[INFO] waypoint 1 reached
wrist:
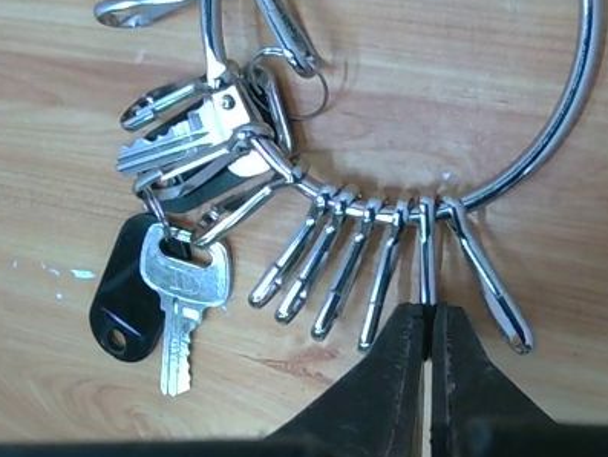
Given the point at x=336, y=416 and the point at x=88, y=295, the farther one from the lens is the point at x=88, y=295.
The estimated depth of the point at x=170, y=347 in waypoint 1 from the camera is 191 millimetres.
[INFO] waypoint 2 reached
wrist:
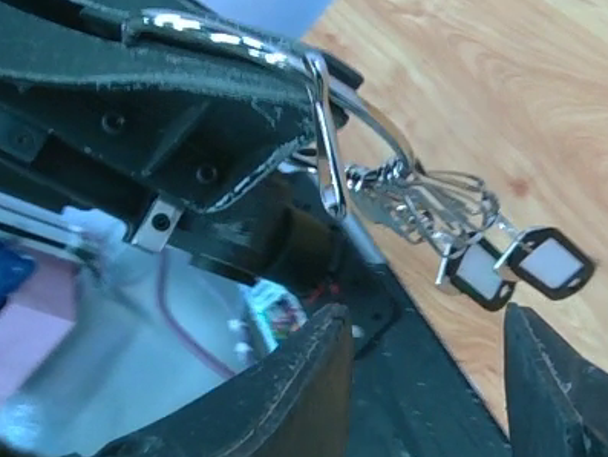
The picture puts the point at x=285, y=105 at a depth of 164 millimetres.
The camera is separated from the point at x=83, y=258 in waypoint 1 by 202 millimetres.
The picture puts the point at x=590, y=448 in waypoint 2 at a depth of 66 millimetres.
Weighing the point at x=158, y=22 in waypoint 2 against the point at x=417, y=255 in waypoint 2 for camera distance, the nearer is the point at x=158, y=22 in waypoint 2.
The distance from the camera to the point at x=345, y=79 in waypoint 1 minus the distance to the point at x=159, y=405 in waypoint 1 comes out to -55 millimetres.
